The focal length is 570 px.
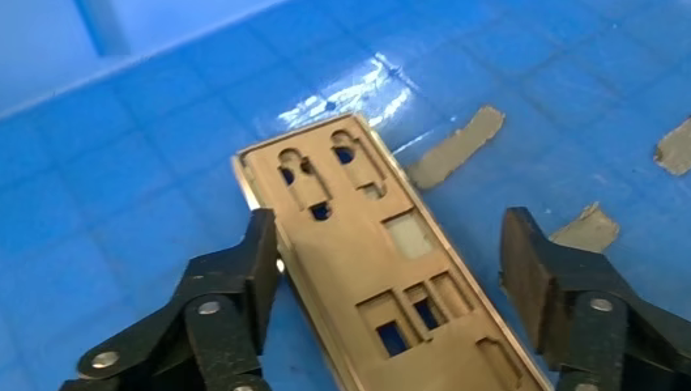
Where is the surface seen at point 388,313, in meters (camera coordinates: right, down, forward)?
(0.012, 0.033, 0.157)

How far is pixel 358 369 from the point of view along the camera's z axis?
145mm

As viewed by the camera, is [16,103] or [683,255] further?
[16,103]

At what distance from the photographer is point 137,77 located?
0.215 metres

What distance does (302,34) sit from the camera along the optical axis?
0.231 metres

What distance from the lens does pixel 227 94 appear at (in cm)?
21.0

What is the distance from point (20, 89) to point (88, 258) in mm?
74

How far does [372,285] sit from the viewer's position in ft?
0.524

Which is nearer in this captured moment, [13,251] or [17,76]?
[13,251]

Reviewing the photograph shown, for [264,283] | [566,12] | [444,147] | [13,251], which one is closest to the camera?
[264,283]

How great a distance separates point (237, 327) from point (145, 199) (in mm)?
88

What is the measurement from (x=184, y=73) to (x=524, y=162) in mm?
129

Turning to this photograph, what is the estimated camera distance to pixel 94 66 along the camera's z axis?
0.211m

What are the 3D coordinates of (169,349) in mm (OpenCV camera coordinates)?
(-35, 30, 111)

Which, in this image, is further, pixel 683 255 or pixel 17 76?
pixel 17 76

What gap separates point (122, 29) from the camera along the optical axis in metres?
0.209

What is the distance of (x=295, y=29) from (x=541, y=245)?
0.460ft

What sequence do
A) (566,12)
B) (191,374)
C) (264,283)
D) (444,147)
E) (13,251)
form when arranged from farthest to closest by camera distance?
(566,12) > (444,147) > (13,251) > (264,283) > (191,374)

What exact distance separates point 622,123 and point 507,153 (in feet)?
0.152

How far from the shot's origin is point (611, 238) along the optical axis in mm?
174

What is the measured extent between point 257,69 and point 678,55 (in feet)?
0.549

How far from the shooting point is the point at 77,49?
20.4 cm

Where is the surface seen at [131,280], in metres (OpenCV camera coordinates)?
(-0.062, 0.025, 0.165)
